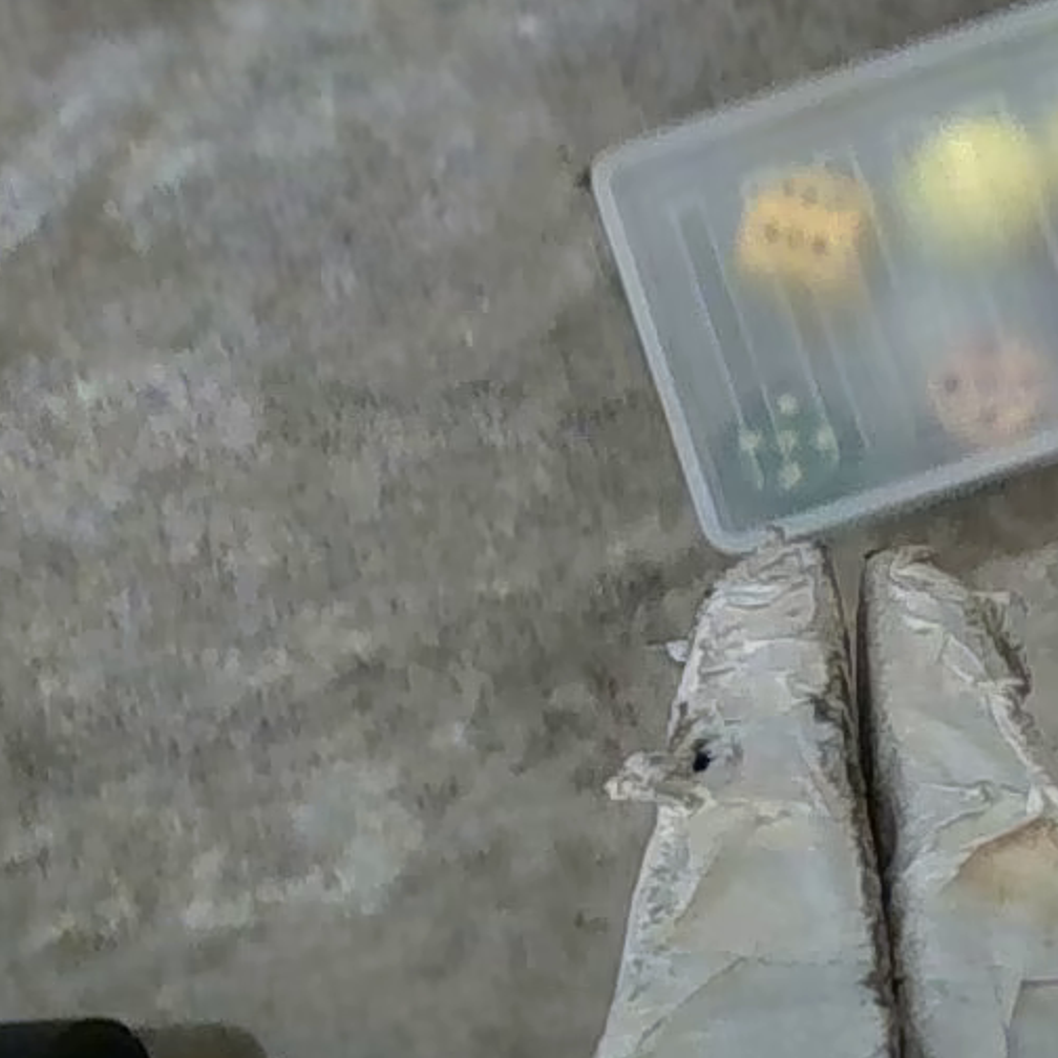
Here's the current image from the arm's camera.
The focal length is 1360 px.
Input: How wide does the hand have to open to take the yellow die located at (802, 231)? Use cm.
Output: 5.5 cm
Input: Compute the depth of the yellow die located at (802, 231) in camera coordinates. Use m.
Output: 0.600 m
